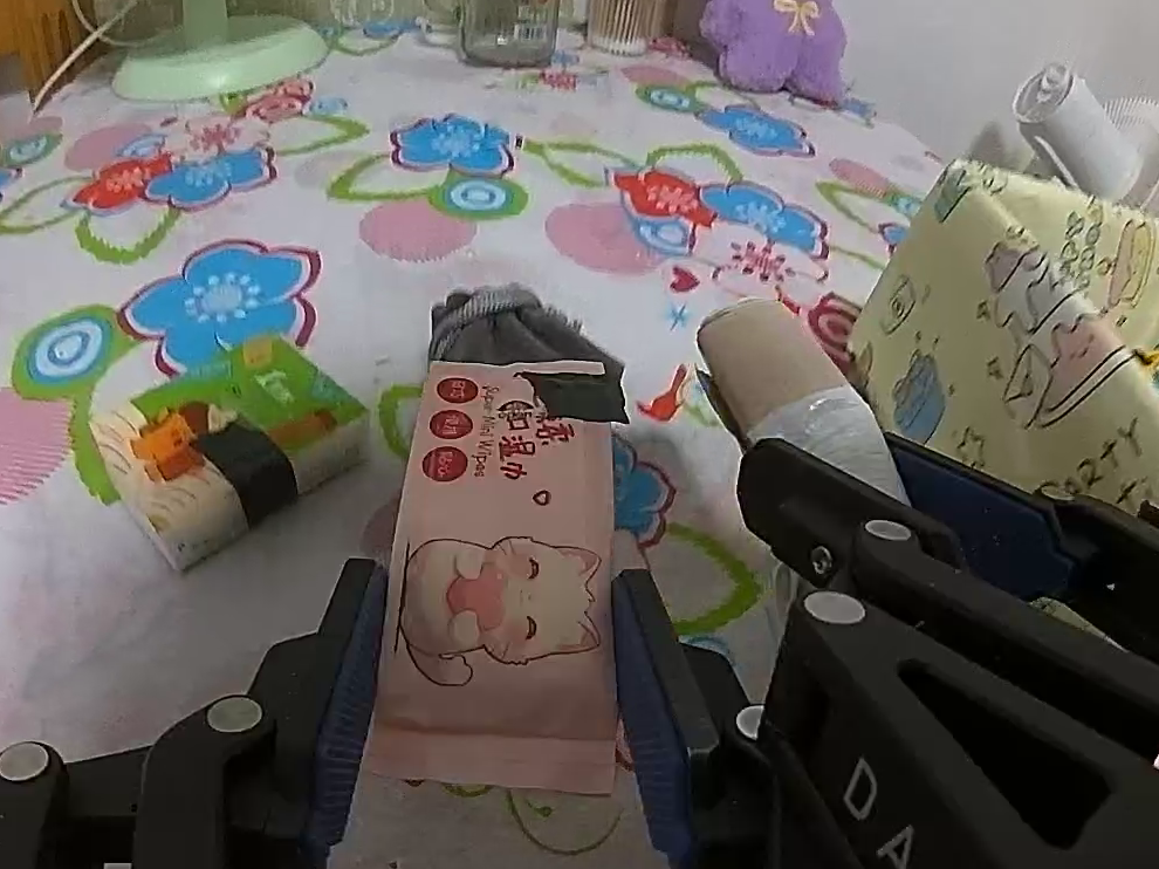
Turn this picture through a half turn: is the purple plush toy then on the right or left of it?
left
Were the purple plush toy exchanged with an item placed at the very middle of the picture, in which direction, left or right, would the purple plush toy be carried?
left
To focus on the purple plush toy instead of the pink tissue pack, should a photographer set the lens nearer or farther?
farther
Were both items moved onto the same ray from the camera without changing their distances, which would be the occluder, the purple plush toy or the pink tissue pack?
the pink tissue pack
Which one would leave more free room on a small plate if set down on it, the purple plush toy or the pink tissue pack?
the pink tissue pack
If y increases upward from the bottom of the image, is the y of the pink tissue pack minus the y of the purple plush toy negative or positive?
negative
